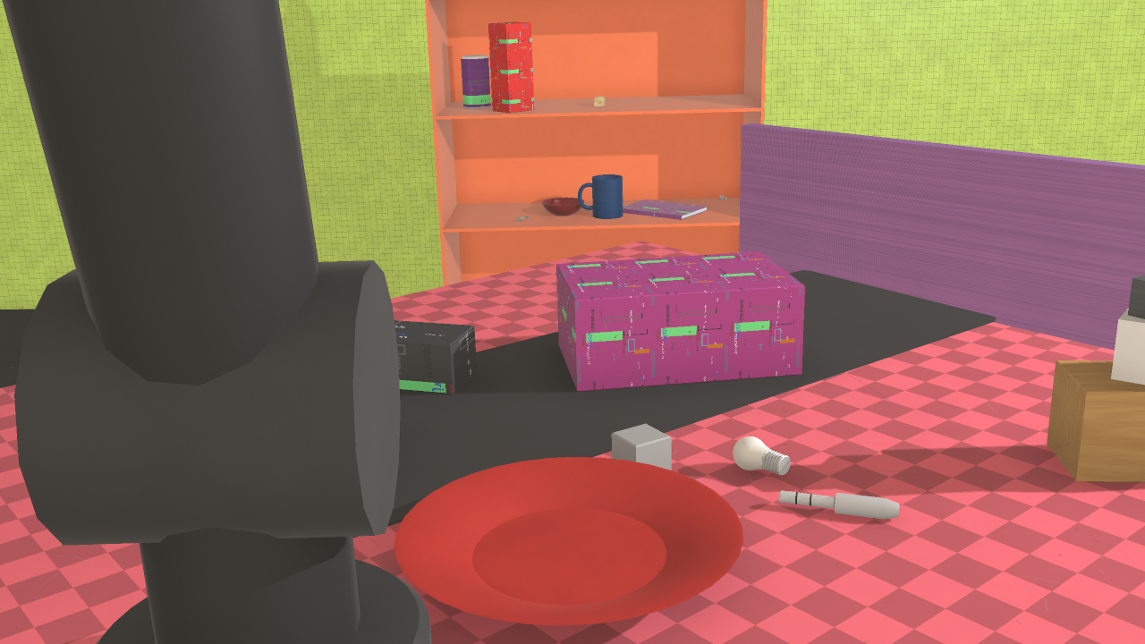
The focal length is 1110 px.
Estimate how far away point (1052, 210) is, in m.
1.02
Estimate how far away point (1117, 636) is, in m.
0.48
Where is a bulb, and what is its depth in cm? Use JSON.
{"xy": [759, 456], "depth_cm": 63.4}
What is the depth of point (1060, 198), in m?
1.01
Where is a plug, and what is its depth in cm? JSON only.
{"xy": [845, 504], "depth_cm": 58.7}
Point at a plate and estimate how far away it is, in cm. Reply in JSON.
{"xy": [568, 541], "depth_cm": 56.5}
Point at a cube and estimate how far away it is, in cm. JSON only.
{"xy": [642, 445], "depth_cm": 62.7}
